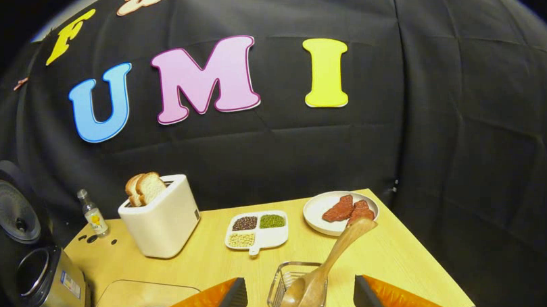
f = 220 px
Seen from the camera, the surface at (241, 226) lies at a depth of 53 centimetres.
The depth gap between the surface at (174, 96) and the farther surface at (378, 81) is 10 centimetres.
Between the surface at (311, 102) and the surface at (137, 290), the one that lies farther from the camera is the surface at (311, 102).
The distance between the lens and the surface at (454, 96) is 58 centimetres.
